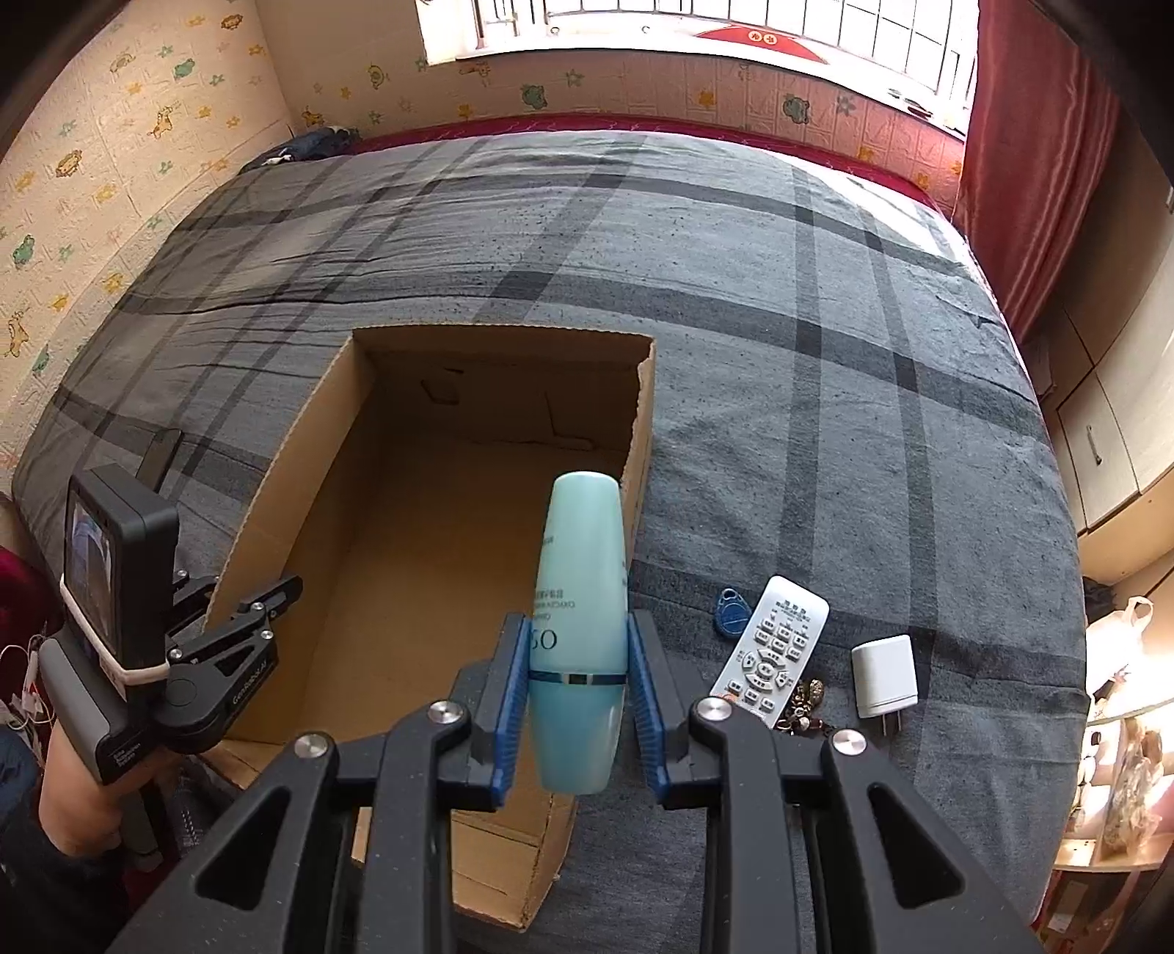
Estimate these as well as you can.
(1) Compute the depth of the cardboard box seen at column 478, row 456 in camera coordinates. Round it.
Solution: 0.35 meters
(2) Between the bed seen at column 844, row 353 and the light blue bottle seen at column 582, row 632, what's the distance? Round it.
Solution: 0.43 meters
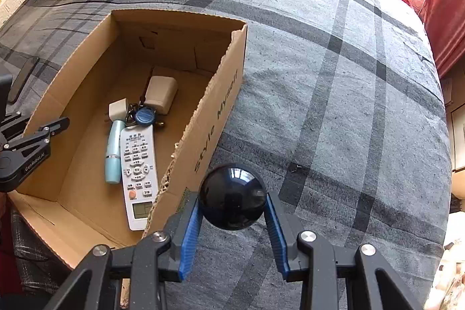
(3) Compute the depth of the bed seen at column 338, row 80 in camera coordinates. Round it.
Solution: 0.32 meters
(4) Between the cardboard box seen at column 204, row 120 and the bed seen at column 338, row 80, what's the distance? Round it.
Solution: 0.27 meters
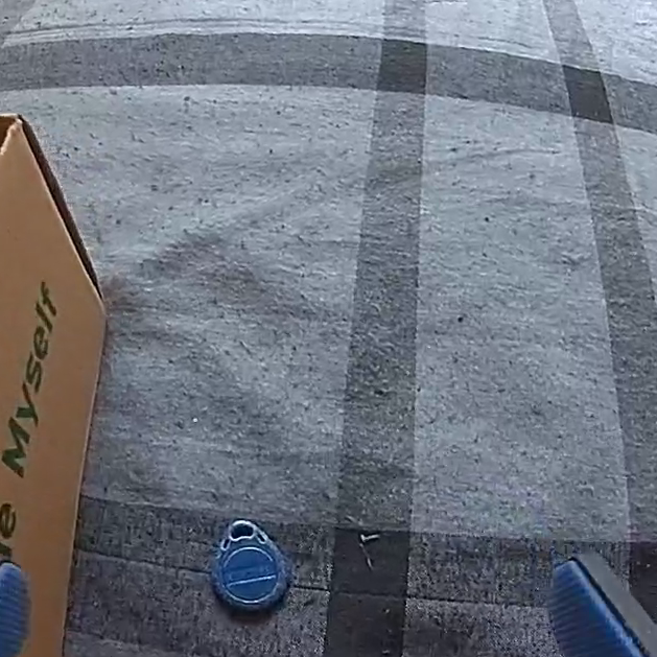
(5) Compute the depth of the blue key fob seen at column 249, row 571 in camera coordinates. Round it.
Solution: 0.22 meters
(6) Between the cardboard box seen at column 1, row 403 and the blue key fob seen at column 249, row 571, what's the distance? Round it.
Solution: 0.11 meters
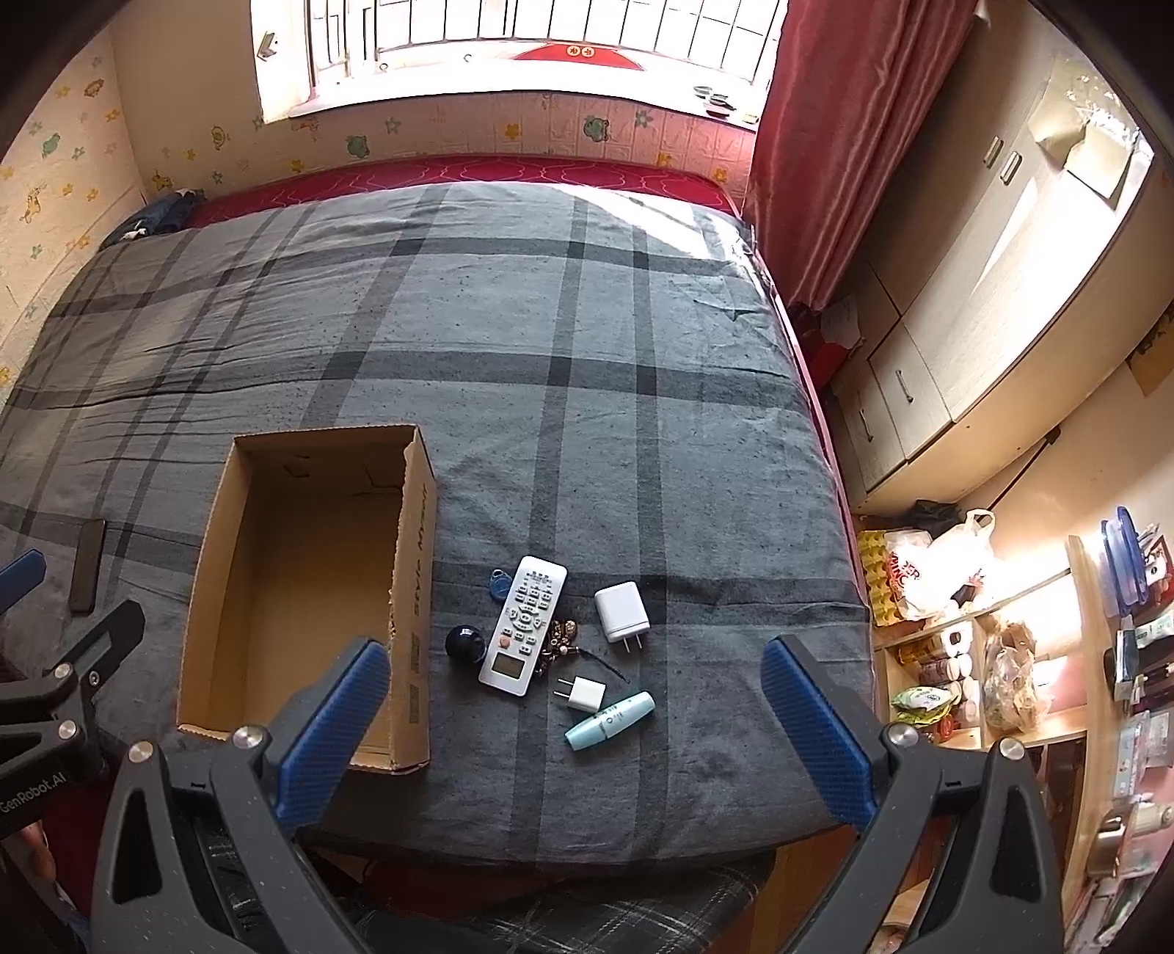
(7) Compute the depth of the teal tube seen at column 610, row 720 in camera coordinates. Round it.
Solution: 0.38 meters
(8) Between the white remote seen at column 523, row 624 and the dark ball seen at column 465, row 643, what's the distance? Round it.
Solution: 0.06 meters
